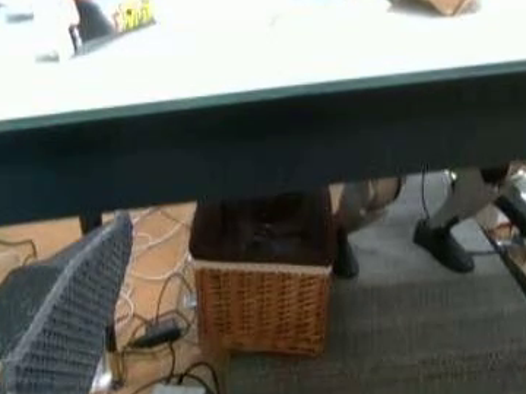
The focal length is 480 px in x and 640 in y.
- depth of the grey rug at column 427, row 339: 45 inches
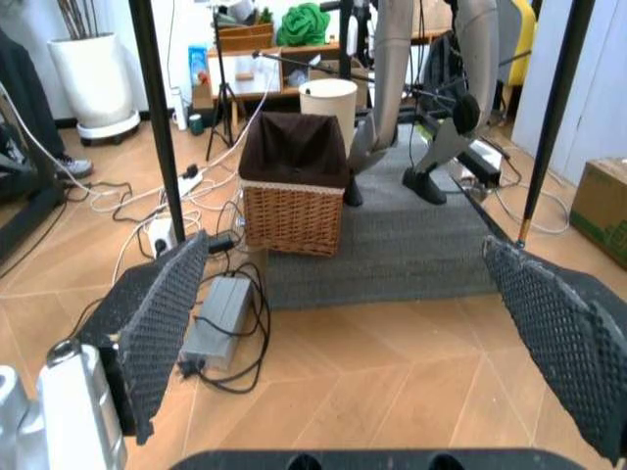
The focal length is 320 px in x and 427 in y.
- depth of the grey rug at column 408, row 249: 41 inches
